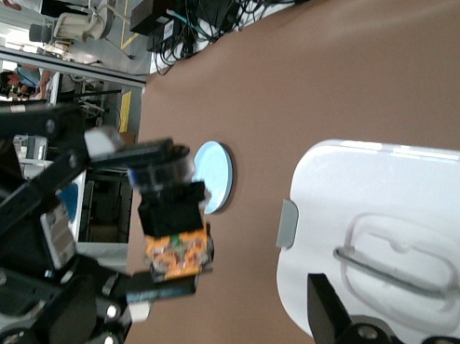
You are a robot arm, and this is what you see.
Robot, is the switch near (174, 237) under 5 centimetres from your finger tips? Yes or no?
yes

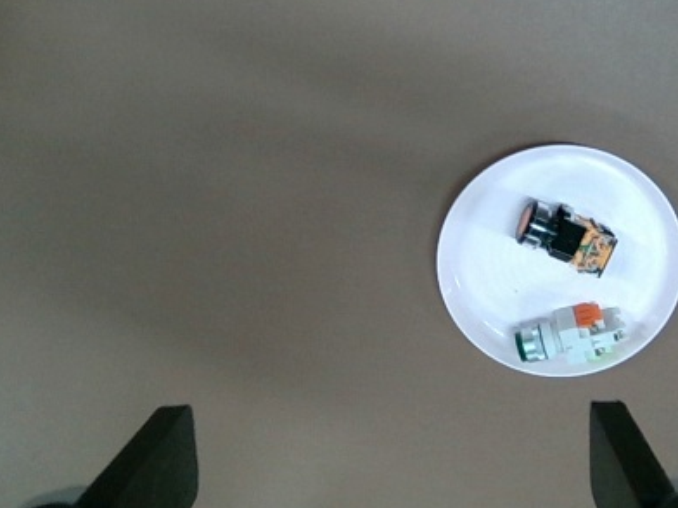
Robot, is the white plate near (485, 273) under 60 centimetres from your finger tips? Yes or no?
yes

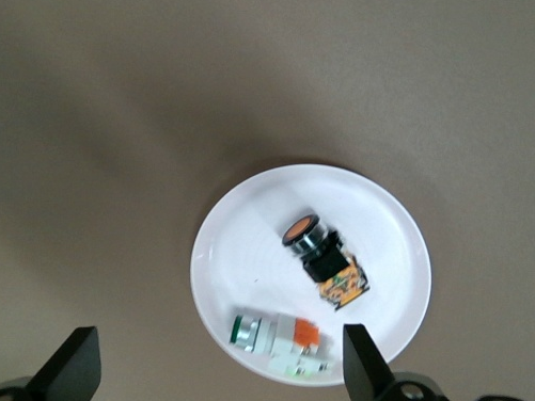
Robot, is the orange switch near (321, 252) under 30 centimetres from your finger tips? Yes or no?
yes

